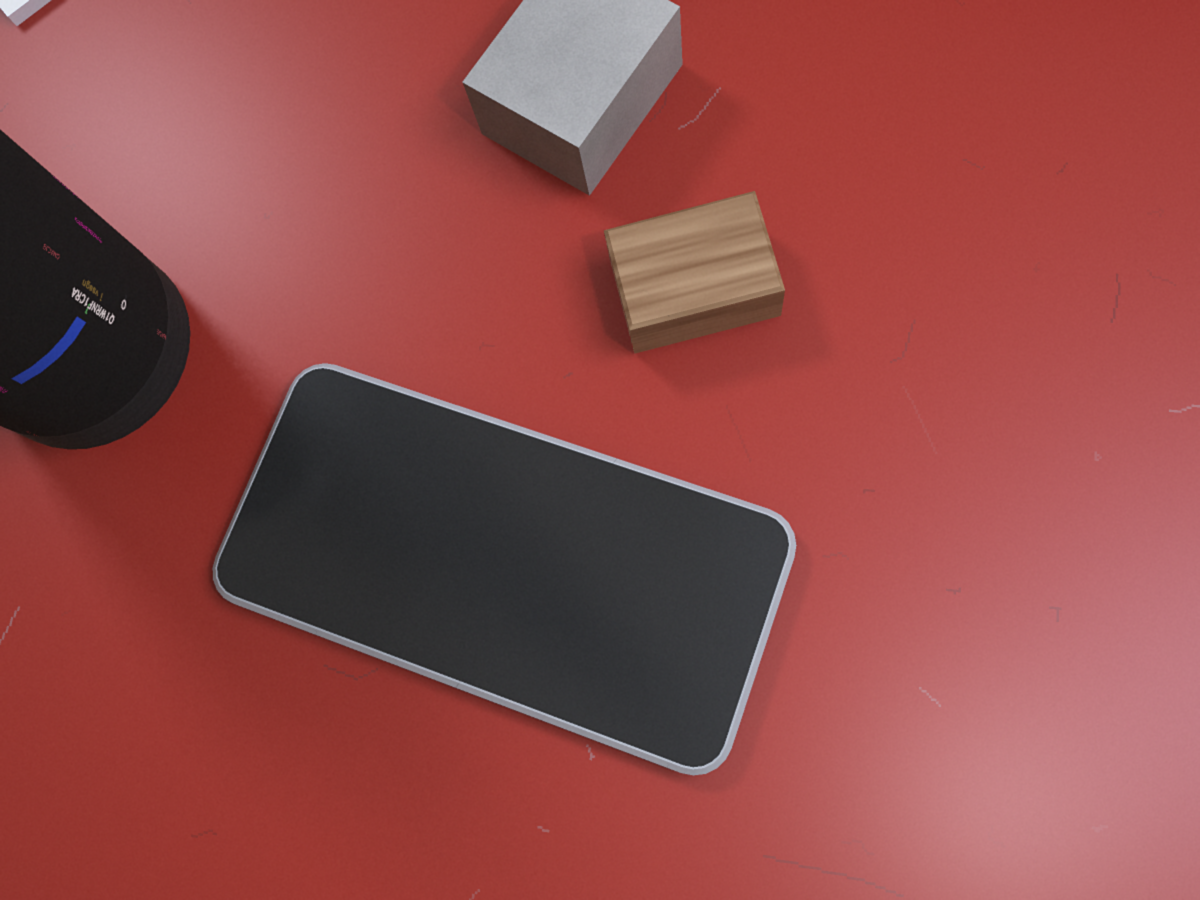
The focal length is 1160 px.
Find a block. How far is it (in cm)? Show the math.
Position in the image: (575, 81)
Edge pixels: (509, 19), (645, 116)
Span in pixels = sqrt((645 - 509)^2 + (116 - 19)^2) = 167 px
Actual span ≈ 4.8 cm
Depth = focal length * actual span / span in pixels = 1160 * 4.8 / 167 = 33.3 cm
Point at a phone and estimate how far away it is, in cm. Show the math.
Position in the image: (510, 565)
Edge pixels: (248, 482), (762, 653)
Span in pixels = sqrt((762 - 248)^2 + (653 - 482)^2) = 542 px
Actual span ≈ 15.0 cm
Depth = focal length * actual span / span in pixels = 1160 * 15.0 / 542 = 32.1 cm
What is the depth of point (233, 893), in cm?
30.7
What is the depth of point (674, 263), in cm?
31.7
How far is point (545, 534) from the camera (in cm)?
31.5
